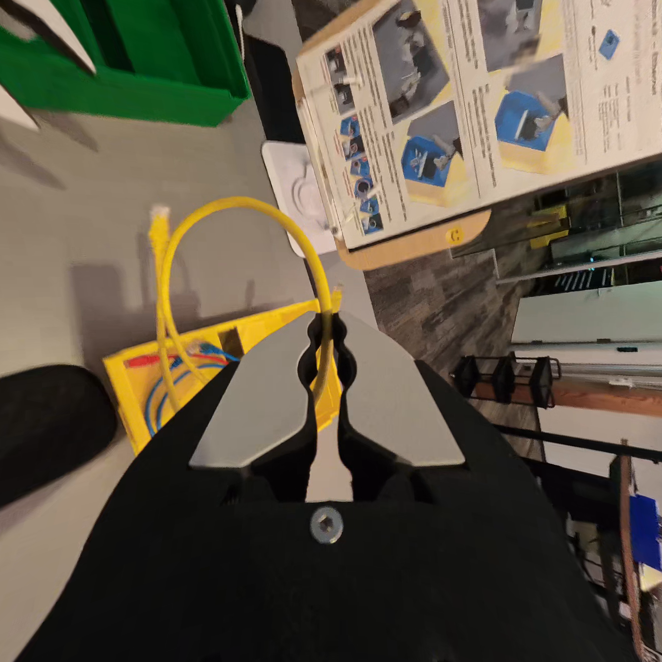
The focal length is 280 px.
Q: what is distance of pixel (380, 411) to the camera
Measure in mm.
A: Measured from the camera, pixel (380, 411) is 77 millimetres away.
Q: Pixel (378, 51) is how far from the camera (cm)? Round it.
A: Pixel (378, 51) appears at a camera distance of 37 centimetres.
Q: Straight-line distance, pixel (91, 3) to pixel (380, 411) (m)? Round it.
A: Pixel (91, 3) and pixel (380, 411) sit about 0.58 metres from each other.
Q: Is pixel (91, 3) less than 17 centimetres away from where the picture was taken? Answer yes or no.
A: no
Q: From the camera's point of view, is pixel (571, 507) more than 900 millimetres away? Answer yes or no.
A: yes
